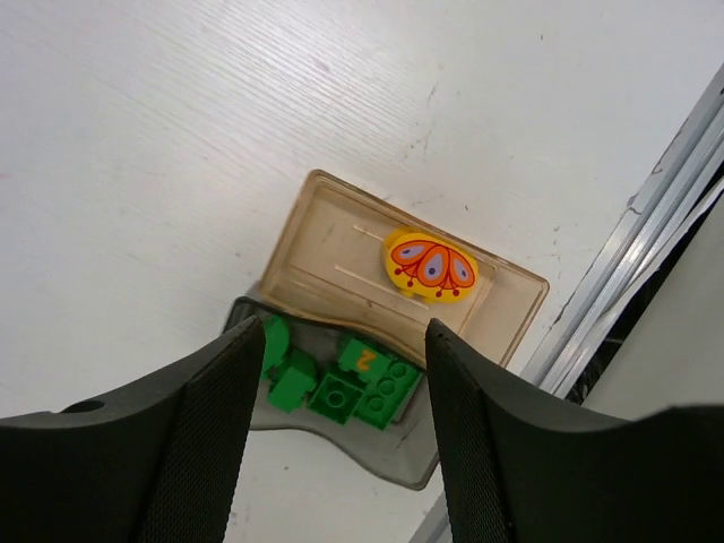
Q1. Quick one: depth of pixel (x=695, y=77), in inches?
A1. 12.3

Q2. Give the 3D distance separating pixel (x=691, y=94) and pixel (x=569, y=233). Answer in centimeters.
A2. 12.9

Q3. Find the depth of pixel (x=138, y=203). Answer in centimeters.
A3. 30.0

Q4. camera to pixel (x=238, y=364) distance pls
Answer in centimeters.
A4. 11.9

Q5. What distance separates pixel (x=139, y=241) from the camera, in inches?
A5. 12.0

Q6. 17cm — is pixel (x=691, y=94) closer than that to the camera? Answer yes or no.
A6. No

